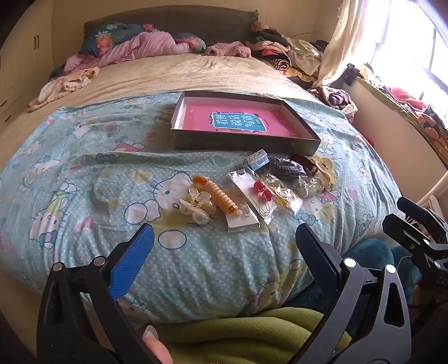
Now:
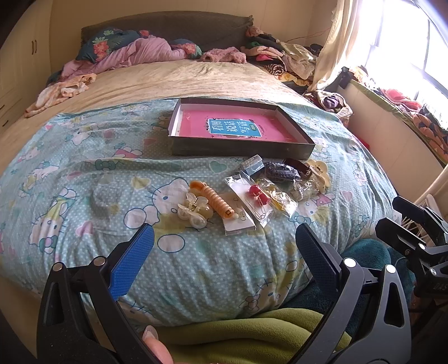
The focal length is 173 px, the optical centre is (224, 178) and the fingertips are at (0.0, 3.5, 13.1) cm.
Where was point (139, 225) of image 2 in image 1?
[139, 221]
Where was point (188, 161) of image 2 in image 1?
[191, 155]
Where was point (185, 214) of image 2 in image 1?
[187, 209]
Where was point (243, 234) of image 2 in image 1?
[246, 231]
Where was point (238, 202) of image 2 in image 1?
[241, 197]
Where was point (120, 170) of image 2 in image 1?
[121, 164]
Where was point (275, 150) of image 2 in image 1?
[280, 145]
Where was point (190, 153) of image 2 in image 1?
[193, 146]
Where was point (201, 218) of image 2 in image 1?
[204, 214]
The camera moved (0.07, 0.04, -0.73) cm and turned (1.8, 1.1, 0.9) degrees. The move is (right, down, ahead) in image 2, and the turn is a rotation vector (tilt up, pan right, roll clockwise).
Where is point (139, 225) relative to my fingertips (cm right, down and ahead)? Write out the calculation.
In image 1: (139, 221)
Lens distortion: too large to triangulate
Depth ≈ 20.6 cm
Right of the camera ≈ -11.4 cm
Down from the camera ≈ 6.2 cm
From the fingertips = (right, down, depth) − fingertips = (-11.4, 6.2, 20.6) − (0.0, 3.5, 13.1) = (-11.4, 2.7, 7.5) cm
Would closing now pinch that exact spot? no
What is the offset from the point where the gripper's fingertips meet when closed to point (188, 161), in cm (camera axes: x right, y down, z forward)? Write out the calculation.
In image 1: (191, 155)
Lens distortion: small
Corrected for the turn = (191, 155) rotated by (-1.8, -1.1, -0.9) degrees = (187, 161)
Parallax in x = 187 − 188 = -1 px, too small to triangulate
Depth ≈ 27.9 cm
Right of the camera = (x − centre x) × depth ÷ focal length = (188 − 224) × 27.9 ÷ 173 = -5.8 cm
Down from the camera = (y − centre y) × depth ÷ focal length = (161 − 178) × 27.9 ÷ 173 = -2.7 cm
From the fingertips = (right, down, depth) − fingertips = (-5.8, -2.7, 27.9) − (0.0, 3.5, 13.1) = (-5.8, -6.2, 14.8) cm
Would closing now pinch that exact spot? no
